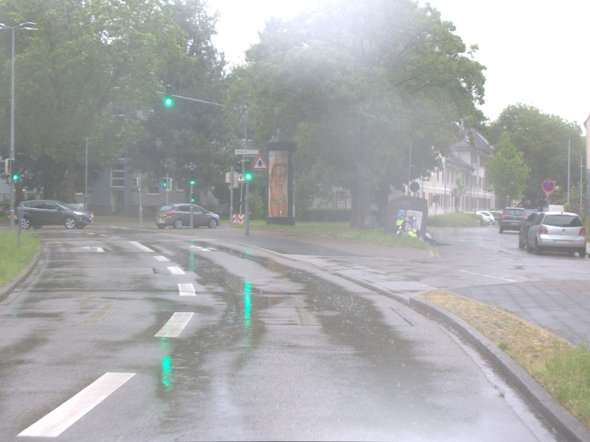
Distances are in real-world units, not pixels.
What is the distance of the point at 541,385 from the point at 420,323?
17.9 ft

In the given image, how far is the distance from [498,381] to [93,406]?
348 centimetres

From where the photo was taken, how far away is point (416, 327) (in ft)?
49.4

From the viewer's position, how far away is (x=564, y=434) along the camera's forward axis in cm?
831

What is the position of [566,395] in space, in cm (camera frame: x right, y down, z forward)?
(201, 129, 939)

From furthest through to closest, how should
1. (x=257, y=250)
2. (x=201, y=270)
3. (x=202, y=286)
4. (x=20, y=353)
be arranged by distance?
(x=257, y=250) → (x=201, y=270) → (x=202, y=286) → (x=20, y=353)

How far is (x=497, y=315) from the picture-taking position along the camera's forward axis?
16.0m

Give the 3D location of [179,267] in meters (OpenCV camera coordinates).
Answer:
(-2.48, 1.00, 27.20)

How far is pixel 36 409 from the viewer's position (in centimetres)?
895

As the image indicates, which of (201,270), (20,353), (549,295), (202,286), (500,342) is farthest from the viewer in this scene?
(201,270)

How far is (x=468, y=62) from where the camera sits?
52677 millimetres

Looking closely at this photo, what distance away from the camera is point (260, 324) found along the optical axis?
180 ft

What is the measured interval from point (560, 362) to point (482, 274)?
14.5m

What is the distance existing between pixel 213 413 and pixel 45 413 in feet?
3.88

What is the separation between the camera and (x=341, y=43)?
161ft

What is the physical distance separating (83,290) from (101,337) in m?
6.74

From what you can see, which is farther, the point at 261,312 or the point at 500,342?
the point at 261,312

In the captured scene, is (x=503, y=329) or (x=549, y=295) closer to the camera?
(x=503, y=329)

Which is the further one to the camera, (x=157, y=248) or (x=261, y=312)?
(x=261, y=312)

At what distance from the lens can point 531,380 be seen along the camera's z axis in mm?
10387

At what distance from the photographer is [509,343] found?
13090mm

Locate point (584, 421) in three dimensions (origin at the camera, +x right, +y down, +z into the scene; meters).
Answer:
(1.91, 1.32, 8.38)

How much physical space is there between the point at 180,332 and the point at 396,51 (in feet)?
127
